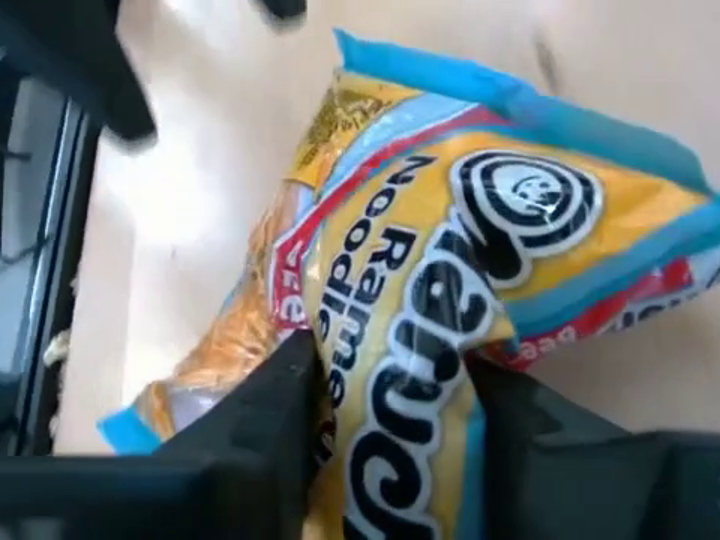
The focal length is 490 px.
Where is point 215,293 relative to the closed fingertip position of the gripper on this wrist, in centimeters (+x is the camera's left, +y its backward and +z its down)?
(5.6, -7.2, -1.0)

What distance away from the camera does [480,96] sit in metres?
0.12

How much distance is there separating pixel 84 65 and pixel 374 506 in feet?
0.40

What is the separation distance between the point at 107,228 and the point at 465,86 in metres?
0.20

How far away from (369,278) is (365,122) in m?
0.05

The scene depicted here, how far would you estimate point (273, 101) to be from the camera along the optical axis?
8.02 inches

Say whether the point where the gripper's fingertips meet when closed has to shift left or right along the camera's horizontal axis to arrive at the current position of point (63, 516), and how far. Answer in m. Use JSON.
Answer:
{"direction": "left", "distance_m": 0.025}

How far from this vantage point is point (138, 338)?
0.642 ft

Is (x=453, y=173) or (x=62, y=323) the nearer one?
(x=453, y=173)

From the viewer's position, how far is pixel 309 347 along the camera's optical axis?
9.1 centimetres

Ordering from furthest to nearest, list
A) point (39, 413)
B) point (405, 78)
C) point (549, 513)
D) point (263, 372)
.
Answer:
point (39, 413), point (405, 78), point (263, 372), point (549, 513)

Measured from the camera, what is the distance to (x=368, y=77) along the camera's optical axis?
130mm

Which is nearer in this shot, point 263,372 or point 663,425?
point 263,372

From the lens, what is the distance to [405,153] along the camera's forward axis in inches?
4.02

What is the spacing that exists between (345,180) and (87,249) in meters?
0.19

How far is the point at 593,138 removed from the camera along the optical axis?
114mm

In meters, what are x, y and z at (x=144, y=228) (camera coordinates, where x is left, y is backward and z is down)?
(0.101, -0.221, -0.019)

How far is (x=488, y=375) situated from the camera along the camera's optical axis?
3.11 inches

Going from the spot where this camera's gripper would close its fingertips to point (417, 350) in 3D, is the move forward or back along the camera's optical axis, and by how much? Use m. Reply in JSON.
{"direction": "back", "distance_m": 0.032}

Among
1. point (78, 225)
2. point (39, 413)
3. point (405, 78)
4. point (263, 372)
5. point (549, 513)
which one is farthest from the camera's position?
point (78, 225)

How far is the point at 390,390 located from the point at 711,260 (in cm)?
5.8

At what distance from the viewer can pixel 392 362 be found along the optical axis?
7.9cm

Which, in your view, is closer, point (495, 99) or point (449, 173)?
point (449, 173)

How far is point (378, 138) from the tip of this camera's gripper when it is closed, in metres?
0.05

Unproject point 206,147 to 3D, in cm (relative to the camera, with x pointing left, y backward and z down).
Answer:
(7.0, -21.8, -5.6)

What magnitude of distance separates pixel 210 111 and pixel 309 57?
57mm

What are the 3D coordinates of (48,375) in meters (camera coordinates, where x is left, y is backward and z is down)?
(0.148, -0.220, 0.050)
